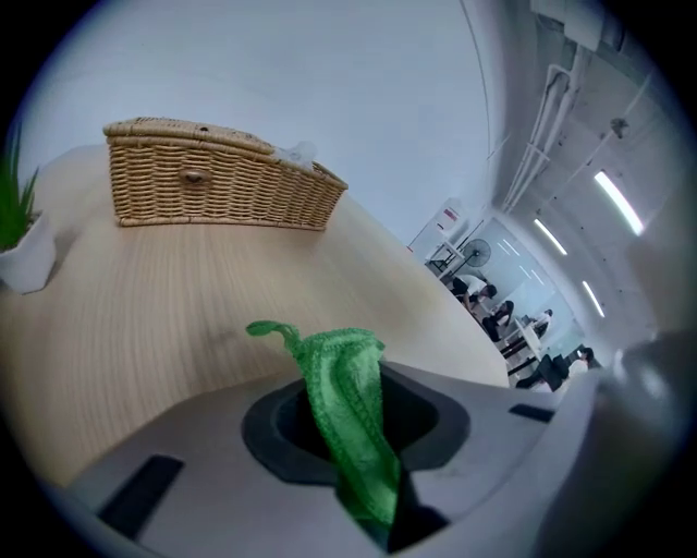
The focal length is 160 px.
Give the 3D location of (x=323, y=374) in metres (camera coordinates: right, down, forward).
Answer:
(-0.012, 0.046, 0.072)

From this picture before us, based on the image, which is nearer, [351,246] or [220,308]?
[220,308]

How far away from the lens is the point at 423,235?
2.017 m

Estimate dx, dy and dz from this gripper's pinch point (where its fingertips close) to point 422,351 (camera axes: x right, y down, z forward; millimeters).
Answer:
(90, 44, 91)

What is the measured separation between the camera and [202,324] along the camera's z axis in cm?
9.2

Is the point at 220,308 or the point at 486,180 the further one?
the point at 486,180

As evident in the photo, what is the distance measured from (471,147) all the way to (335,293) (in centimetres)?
217.8

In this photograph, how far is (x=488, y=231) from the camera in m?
3.544

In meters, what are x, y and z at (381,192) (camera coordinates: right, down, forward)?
(0.230, -0.627, 1.080)

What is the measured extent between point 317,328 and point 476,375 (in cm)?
30.3

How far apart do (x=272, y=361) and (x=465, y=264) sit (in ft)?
15.528

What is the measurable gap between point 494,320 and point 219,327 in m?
3.262

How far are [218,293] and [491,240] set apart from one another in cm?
529.3

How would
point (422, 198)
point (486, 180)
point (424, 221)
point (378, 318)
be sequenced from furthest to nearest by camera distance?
1. point (486, 180)
2. point (424, 221)
3. point (422, 198)
4. point (378, 318)

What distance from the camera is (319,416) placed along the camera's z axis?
63 mm

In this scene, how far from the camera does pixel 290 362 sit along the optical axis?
11.1 centimetres

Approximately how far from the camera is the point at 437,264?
11.871ft

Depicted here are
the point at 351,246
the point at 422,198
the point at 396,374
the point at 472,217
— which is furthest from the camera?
the point at 472,217

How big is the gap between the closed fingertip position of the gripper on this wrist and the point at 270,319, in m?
0.078

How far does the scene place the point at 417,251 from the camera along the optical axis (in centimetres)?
209.0

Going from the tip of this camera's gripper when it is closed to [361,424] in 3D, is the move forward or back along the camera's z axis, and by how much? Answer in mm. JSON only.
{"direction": "back", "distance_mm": 44}

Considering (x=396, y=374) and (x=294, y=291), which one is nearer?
(x=396, y=374)

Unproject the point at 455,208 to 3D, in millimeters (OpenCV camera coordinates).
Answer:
(1363, -913, 1791)

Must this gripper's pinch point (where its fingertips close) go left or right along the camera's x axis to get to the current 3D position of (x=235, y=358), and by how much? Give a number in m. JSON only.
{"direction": "left", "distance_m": 0.086}

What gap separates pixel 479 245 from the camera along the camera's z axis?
10.880 feet

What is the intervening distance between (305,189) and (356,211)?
13.45 inches

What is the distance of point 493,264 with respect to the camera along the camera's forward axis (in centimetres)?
348.5
